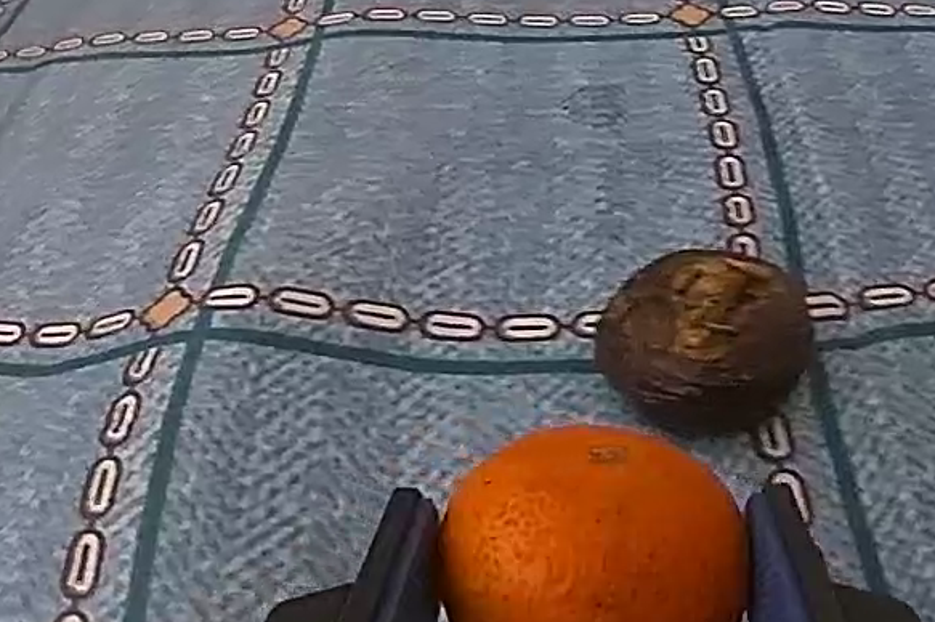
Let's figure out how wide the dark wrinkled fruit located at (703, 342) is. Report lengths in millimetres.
Around 41 millimetres, I'd say.
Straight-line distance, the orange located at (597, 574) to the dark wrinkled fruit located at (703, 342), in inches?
approx 3.0 inches
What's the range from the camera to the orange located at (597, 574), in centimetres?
It's 10.6 centimetres away.
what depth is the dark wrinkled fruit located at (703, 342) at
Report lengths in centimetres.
It's roughly 17.7 centimetres from the lens.
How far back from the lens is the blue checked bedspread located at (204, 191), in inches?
Estimated at 9.3 inches.
